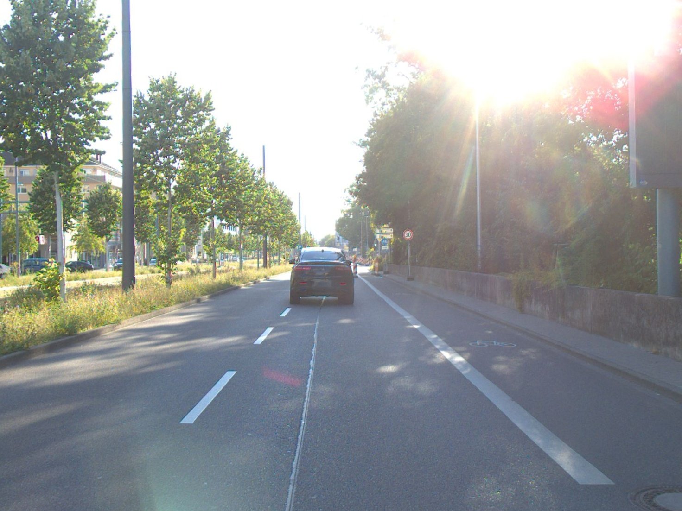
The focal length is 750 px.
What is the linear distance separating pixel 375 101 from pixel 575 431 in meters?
32.5

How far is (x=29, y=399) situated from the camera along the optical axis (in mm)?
7916

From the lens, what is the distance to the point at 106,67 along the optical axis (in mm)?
16300

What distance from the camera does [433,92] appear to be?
28226 millimetres

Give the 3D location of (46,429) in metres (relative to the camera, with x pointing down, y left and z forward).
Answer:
(1.45, 2.57, 6.59)

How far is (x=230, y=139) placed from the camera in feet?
120

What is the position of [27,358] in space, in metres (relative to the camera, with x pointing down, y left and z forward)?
(1.38, 4.40, 10.62)

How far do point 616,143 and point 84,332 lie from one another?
426 inches

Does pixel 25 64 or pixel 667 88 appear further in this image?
pixel 25 64

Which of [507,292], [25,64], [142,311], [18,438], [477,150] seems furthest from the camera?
[477,150]

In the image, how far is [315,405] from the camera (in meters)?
7.73

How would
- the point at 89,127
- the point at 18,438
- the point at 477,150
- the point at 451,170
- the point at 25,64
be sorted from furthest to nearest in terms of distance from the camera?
the point at 451,170
the point at 477,150
the point at 89,127
the point at 25,64
the point at 18,438

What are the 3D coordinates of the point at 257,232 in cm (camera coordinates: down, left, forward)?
(-167, 628, 5632)

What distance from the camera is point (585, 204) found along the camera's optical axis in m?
18.7

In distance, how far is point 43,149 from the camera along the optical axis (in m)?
15.5

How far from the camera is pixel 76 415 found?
7.19 meters

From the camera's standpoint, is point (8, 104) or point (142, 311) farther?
point (142, 311)

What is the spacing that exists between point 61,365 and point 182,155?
16.4 m

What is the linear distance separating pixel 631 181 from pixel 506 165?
1560 cm

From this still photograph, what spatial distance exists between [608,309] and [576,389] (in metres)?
4.62

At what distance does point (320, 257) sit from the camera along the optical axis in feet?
74.0

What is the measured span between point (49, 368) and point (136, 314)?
7.59 metres

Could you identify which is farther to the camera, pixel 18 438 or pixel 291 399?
pixel 291 399
